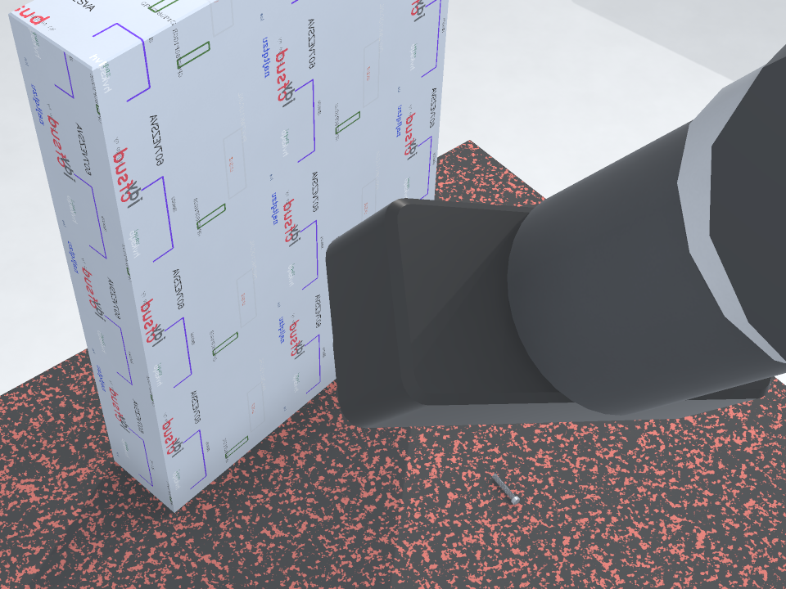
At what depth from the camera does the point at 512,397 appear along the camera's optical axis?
0.355 m

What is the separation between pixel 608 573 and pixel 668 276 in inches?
15.21

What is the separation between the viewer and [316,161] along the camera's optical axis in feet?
1.967

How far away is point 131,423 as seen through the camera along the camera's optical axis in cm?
64.1

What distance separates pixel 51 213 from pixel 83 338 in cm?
25.6

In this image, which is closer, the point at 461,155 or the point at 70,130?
the point at 70,130

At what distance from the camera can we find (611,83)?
2111 millimetres

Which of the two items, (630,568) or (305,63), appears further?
(630,568)

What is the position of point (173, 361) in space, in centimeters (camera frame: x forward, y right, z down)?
(59.6, -10.4, 3.2)

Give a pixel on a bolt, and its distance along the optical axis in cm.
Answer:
(506, 489), 68.6 cm

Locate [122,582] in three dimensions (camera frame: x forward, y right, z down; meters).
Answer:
(0.646, -0.139, 0.148)

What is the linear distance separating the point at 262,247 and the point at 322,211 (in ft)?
0.138

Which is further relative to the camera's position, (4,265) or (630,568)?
(4,265)

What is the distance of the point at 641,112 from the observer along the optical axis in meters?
2.063

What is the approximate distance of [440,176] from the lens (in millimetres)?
859

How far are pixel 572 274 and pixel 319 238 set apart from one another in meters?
0.318

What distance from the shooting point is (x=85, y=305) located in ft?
1.942

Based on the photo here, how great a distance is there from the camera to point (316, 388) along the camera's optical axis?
2.380ft
